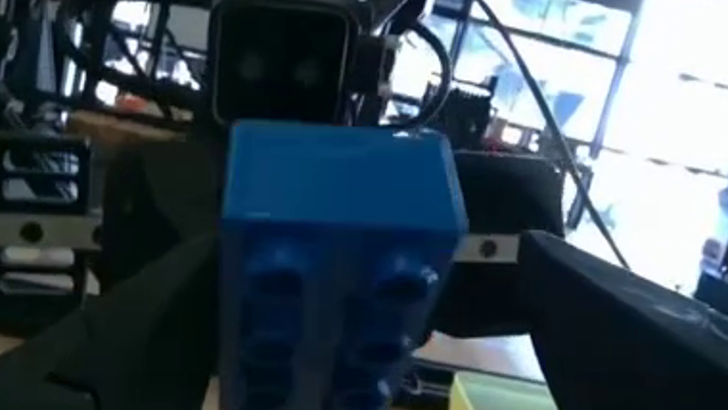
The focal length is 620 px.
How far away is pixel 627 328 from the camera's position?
0.080 m

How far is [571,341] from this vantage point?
0.307 feet

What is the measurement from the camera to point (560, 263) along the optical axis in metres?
0.096

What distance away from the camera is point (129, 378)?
6.7cm

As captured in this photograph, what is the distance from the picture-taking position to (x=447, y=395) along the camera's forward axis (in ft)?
2.015

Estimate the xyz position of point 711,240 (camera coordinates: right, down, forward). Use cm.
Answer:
(217.1, 21.6, 404.2)

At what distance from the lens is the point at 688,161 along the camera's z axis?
4.507m

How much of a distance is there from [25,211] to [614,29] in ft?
15.422

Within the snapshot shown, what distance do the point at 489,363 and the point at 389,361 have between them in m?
0.691

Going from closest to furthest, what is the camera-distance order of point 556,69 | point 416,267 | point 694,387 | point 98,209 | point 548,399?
point 694,387, point 416,267, point 98,209, point 548,399, point 556,69

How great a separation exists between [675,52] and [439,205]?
489.6 cm

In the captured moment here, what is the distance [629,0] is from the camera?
4.337m

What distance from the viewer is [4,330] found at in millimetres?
537

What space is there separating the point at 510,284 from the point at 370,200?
0.462 feet

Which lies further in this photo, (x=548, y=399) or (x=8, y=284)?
(x=548, y=399)

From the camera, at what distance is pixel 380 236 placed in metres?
0.087

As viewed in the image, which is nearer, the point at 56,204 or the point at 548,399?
the point at 56,204

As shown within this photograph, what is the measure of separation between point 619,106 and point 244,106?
4.640 meters

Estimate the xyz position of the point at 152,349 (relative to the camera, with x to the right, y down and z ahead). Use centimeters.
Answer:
(-2.5, 1.7, 7.3)

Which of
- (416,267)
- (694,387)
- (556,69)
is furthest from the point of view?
(556,69)

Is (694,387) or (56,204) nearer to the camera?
(694,387)

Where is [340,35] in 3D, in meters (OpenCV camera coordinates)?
(-0.008, -0.056, 0.204)
